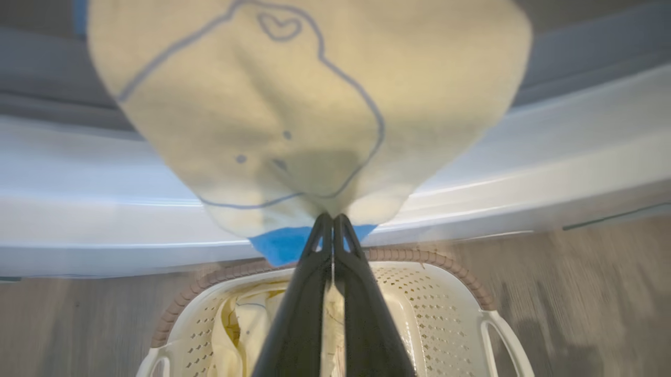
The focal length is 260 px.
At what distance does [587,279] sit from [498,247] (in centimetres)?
17.3

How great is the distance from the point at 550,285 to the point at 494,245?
4.35 inches

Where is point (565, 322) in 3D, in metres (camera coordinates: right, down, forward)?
(0.362, 0.216, 0.377)

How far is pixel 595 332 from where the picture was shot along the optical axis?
0.377m

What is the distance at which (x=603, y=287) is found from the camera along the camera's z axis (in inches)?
15.92

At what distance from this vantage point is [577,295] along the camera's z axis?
0.394 m

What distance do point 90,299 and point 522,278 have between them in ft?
2.091

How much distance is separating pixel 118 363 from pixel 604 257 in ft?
2.533

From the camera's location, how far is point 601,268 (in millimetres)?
415

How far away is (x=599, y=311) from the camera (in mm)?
389

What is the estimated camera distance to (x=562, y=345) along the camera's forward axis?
36.5 centimetres

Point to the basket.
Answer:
[441,298]

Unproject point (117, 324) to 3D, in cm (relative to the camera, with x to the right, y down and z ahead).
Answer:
(-29.1, 18.9, 32.7)

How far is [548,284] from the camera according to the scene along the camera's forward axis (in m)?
0.394

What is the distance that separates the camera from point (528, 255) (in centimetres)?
40.5

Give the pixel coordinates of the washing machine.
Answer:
(525,157)
